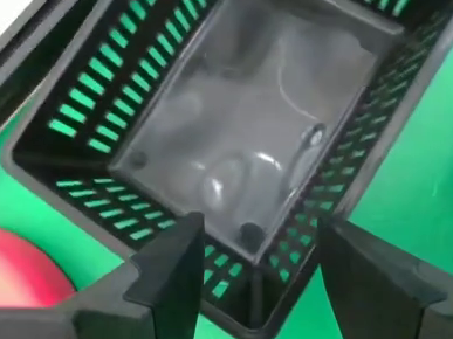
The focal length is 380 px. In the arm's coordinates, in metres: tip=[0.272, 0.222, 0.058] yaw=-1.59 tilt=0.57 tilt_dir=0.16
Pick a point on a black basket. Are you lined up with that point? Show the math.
Black basket: at (235, 130)
Spot straight below the gripper: (266, 239)
Gap right in the picture ≈ -0.013 m
Gap up in the picture ≈ 0.049 m
Picture right, in the arm's axes = (cos(yaw), sin(yaw)) = (cos(-1.59), sin(-1.59)) = (-0.019, -1.000)
Picture up, in the arm's axes = (-sin(yaw), cos(yaw)) = (1.000, -0.019)
Move = gap right * picture right + gap up * picture up = -0.013 * (-0.019, -1.000) + 0.049 * (1.000, -0.019) = (0.049, 0.012) m
New position = tip + move = (0.272, 0.222) + (0.049, 0.012) = (0.321, 0.234) m
Distance to move = sqrt(0.049^2 + 0.012^2) = 0.050 m
Lined up (within 0.02 m)? 0.050 >= 0.02, so no
